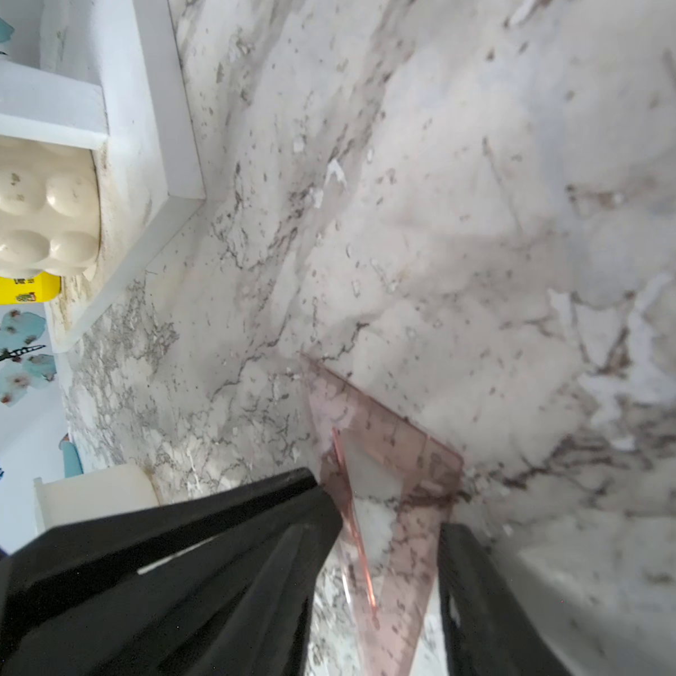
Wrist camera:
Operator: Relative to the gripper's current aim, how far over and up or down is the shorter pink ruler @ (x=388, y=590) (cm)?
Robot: right 0.6, down 3.2
